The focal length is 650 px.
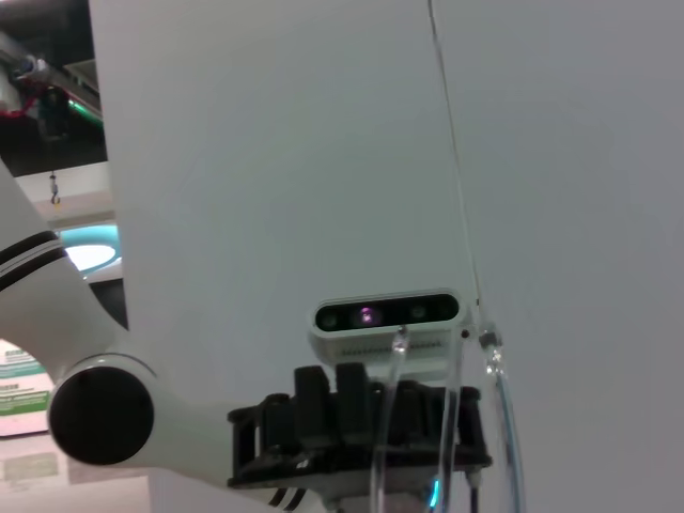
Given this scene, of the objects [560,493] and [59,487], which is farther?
[59,487]

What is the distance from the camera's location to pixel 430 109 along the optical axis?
72.7 centimetres

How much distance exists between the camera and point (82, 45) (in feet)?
9.780

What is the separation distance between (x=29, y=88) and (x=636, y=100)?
121.93 inches

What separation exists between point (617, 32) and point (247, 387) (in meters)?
0.554

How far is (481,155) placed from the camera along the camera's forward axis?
28.08 inches

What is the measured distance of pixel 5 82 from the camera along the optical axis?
2.999 meters

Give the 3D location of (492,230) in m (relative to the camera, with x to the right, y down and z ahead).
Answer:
(0.155, -0.030, 0.703)

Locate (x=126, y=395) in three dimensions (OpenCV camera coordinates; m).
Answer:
(-0.125, 0.078, 0.366)

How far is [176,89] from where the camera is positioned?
0.771 metres

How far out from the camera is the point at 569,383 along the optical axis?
2.222 ft

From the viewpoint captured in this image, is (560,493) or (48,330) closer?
(48,330)

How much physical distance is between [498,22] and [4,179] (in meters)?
0.541

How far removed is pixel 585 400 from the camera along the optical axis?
0.674 metres

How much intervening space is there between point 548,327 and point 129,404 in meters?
0.462

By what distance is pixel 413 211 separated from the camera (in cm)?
71.7

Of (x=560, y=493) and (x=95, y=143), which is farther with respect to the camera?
(x=95, y=143)

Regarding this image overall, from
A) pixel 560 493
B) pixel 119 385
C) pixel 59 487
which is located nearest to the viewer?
pixel 119 385

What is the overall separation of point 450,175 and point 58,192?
121.49 inches

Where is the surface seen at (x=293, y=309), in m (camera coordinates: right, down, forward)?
(-0.062, 0.057, 0.718)

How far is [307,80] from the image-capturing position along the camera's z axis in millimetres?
750

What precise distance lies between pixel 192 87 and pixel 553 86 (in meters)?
0.411

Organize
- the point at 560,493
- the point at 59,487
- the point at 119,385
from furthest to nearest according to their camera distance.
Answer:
the point at 59,487 → the point at 560,493 → the point at 119,385
